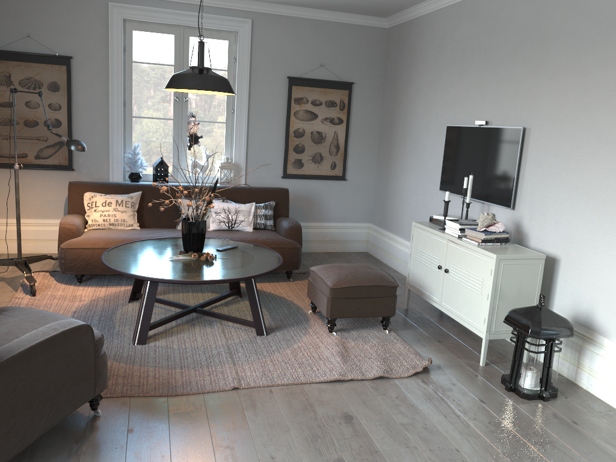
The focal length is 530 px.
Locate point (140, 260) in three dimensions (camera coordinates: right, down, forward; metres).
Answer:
(-1.16, 0.23, 3.71)

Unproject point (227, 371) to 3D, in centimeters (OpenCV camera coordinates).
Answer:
(-48, 86, 317)

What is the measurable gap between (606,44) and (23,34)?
5.02m

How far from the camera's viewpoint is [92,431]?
2.52 m

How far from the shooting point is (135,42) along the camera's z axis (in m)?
5.50

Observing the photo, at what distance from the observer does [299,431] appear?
8.64ft

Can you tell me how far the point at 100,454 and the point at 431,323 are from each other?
8.81 ft

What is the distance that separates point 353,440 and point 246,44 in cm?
445

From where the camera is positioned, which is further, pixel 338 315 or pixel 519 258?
pixel 338 315

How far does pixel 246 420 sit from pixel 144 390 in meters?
0.62

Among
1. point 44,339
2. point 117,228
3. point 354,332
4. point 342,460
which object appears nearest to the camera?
point 44,339

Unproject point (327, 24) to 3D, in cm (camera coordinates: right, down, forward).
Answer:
(22, -227, 596)

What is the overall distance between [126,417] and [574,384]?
8.75ft

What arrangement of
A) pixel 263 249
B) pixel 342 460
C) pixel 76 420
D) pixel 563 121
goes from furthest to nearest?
pixel 263 249
pixel 563 121
pixel 76 420
pixel 342 460

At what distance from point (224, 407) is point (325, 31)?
451 cm

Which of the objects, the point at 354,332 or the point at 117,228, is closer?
the point at 354,332

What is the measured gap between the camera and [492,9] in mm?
4272

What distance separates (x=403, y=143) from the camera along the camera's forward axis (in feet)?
18.9

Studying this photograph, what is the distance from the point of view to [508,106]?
4082 mm

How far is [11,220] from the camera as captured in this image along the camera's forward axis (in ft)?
17.9

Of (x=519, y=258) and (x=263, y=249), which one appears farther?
(x=263, y=249)

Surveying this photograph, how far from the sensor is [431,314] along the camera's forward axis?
4454 millimetres

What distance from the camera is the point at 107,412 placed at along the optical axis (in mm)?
2682
